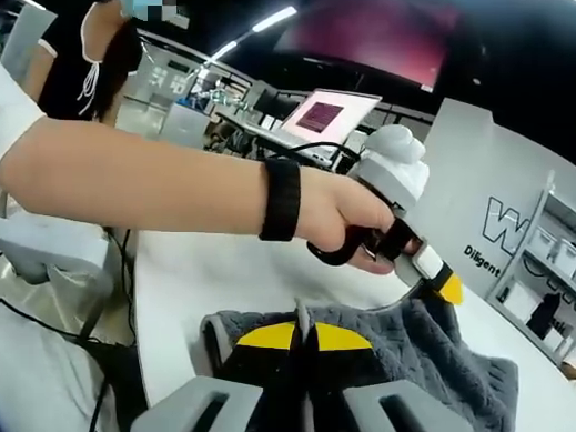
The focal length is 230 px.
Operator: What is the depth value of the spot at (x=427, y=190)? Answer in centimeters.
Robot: about 247.0 centimeters
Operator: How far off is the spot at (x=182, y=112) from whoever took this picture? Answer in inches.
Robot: about 119.2 inches
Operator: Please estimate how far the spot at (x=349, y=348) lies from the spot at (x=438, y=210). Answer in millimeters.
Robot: about 2861 millimeters
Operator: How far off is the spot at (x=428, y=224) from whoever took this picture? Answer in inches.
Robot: about 95.0 inches
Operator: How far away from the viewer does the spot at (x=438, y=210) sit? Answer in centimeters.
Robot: about 234.9 centimeters
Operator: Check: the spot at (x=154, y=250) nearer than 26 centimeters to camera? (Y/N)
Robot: Y
